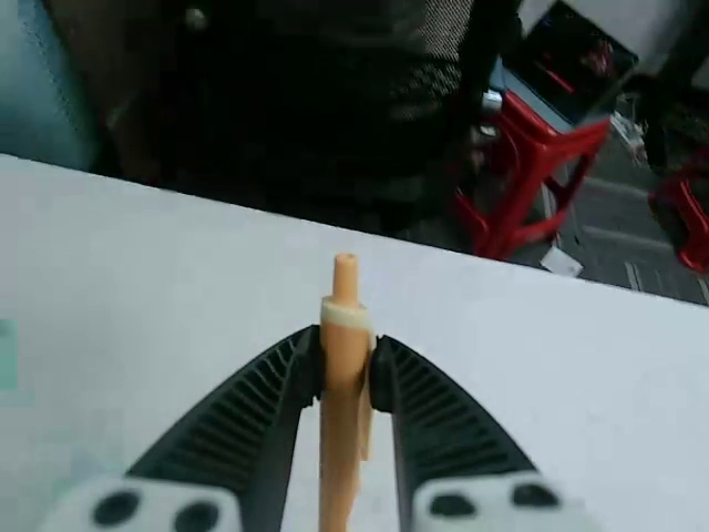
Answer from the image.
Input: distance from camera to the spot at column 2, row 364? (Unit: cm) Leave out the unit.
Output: 37.6
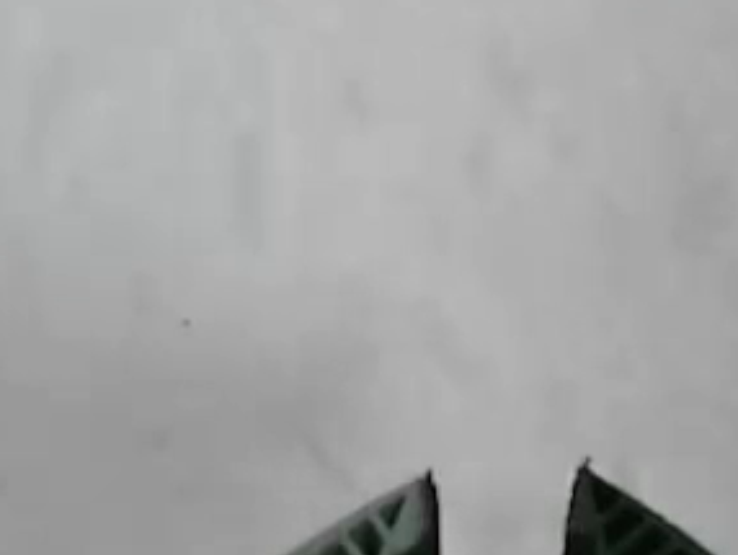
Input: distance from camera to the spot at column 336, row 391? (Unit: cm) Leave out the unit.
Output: 17.7
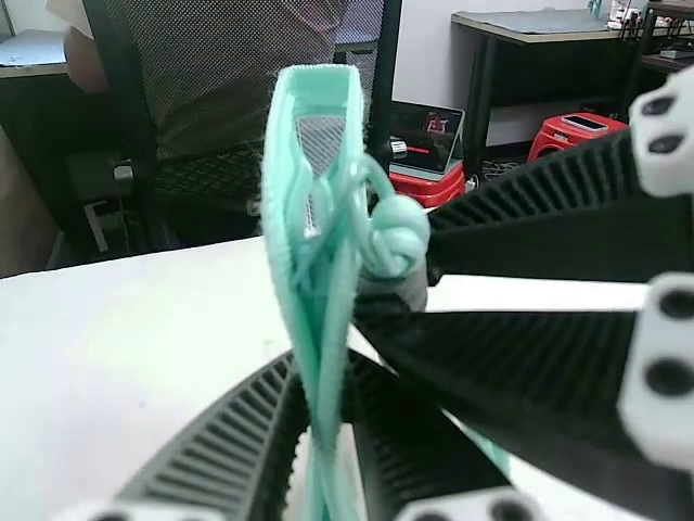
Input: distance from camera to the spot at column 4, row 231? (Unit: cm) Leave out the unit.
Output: 121.7
